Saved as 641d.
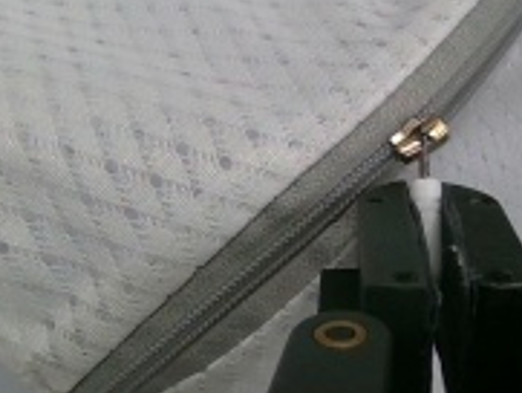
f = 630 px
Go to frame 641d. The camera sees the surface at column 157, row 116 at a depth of 12.8 centimetres.
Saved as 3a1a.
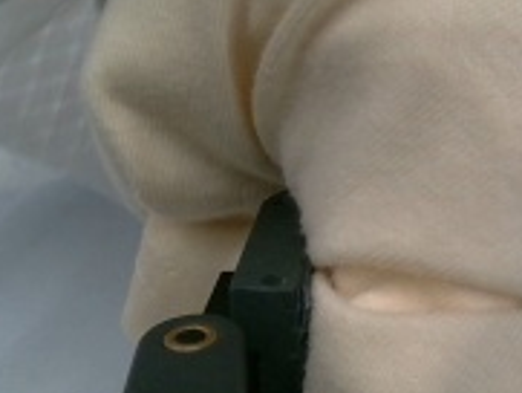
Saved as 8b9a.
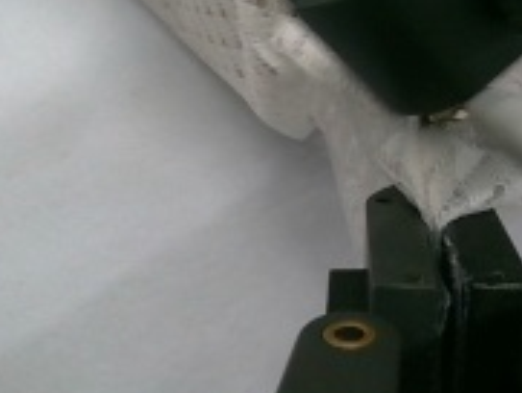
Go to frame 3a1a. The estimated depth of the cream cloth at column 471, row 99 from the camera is 7.2 centimetres.
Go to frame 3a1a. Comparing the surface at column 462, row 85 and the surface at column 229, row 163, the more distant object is the surface at column 229, row 163.
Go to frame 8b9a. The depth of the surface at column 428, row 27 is 6.5 centimetres.
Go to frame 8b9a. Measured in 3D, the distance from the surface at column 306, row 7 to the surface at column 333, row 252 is 8.8 centimetres.
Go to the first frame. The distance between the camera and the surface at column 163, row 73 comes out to 13.9 centimetres.
